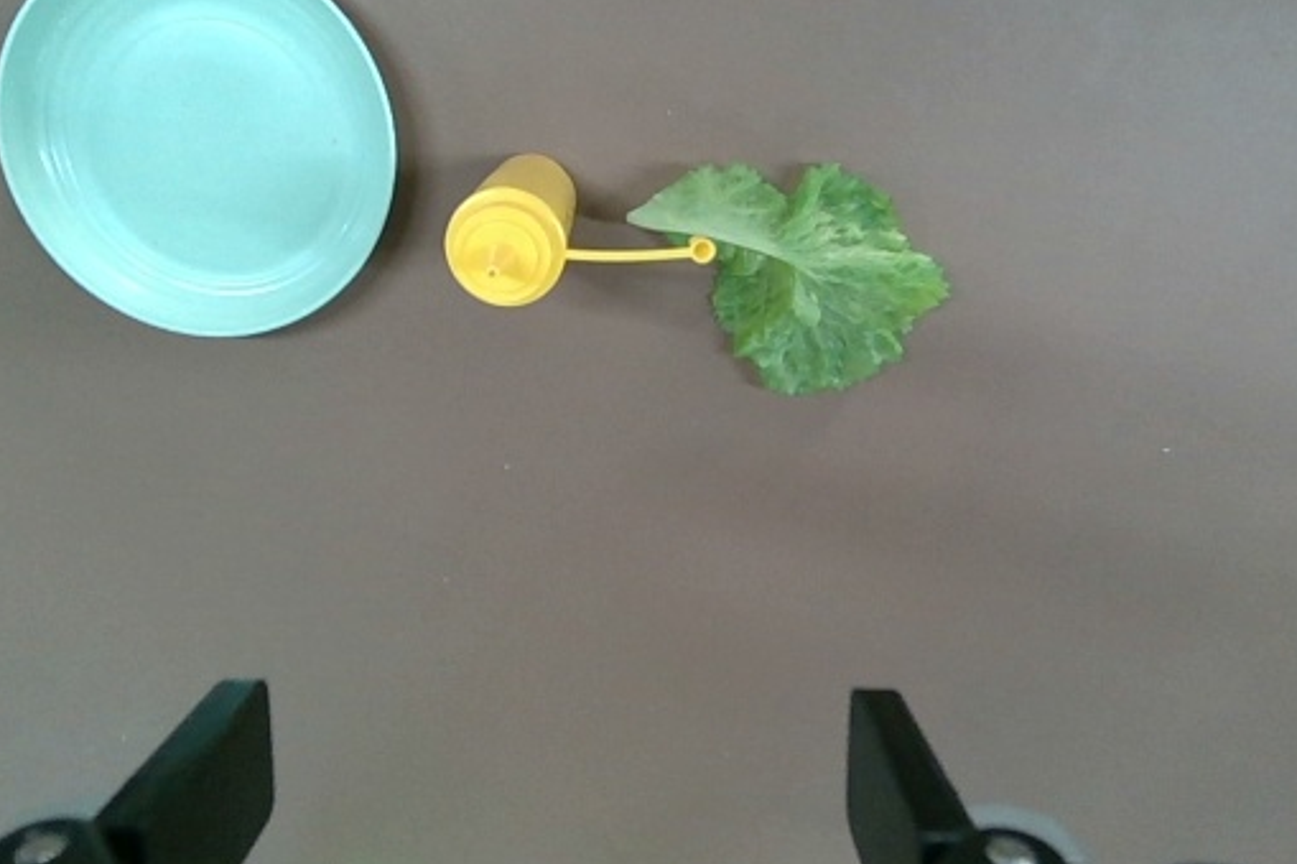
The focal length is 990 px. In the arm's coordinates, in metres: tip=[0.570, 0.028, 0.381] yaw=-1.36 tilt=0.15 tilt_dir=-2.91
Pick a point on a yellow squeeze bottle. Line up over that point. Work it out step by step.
Yellow squeeze bottle: pixel (513, 230)
Where the gripper would land: (602, 274)
Gap right in the image ≈ -0.031 m
Gap up in the image ≈ 0.047 m
Image right, in the arm's axes = (cos(yaw), sin(yaw)) = (cos(-1.36), sin(-1.36)) = (0.209, -0.978)
Image up, in the arm's axes = (-sin(yaw), cos(yaw)) = (0.978, 0.209)
Move = gap right × image right + gap up × image up = -0.031 × (0.209, -0.978) + 0.047 × (0.978, 0.209) = (0.039, 0.040) m
Target = tip + move = (0.570, 0.028) + (0.039, 0.040) = (0.609, 0.068) m
Length of the move = √(0.039² + 0.040²) = 0.056 m
Lined up already (within 0.02 m)? 0.056 ≥ 0.02, so no
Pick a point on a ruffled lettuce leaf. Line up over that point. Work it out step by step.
Ruffled lettuce leaf: pixel (816, 276)
Where the gripper would land: (602, 274)
Gap right in the image ≈ 0.112 m
Gap up in the image ≈ 0.002 m
Image right, in the arm's axes = (cos(yaw), sin(yaw)) = (cos(-1.36), sin(-1.36)) = (0.209, -0.978)
Image up, in the arm's axes = (-sin(yaw), cos(yaw)) = (0.978, 0.209)
Move = gap right × image right + gap up × image up = 0.112 × (0.209, -0.978) + 0.002 × (0.978, 0.209) = (0.025, -0.109) m
Target = tip + move = (0.570, 0.028) + (0.025, -0.109) = (0.595, -0.081) m
Length of the move = √(0.025² + (-0.109)²) = 0.112 m
Lined up already (within 0.02 m)? 0.112 ≥ 0.02, so no
